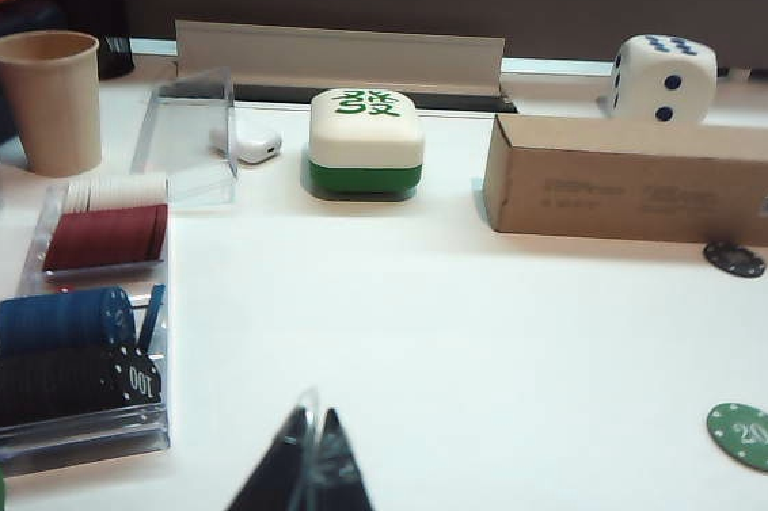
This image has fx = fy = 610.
### Estimate the real-world distance between the small white earbud case at (x=250, y=144) and the paper cup at (x=50, y=100).
[1] 0.146 m
[2] 0.089 m
[3] 0.054 m
[4] 0.033 m
1

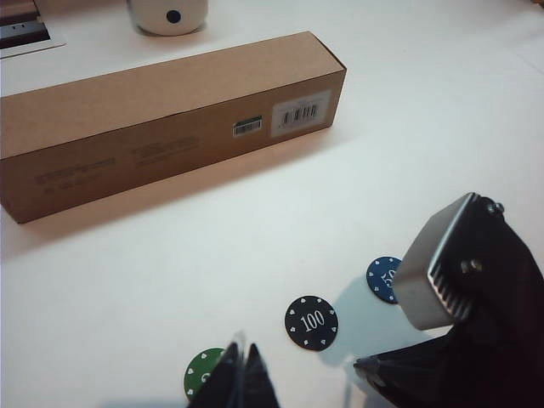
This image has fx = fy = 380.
### Estimate the real-world distance between the rectangular box at (x=161, y=118) and the blue chip at (x=382, y=277).
[1] 0.099 m
[2] 0.144 m
[3] 0.210 m
[4] 0.068 m
3

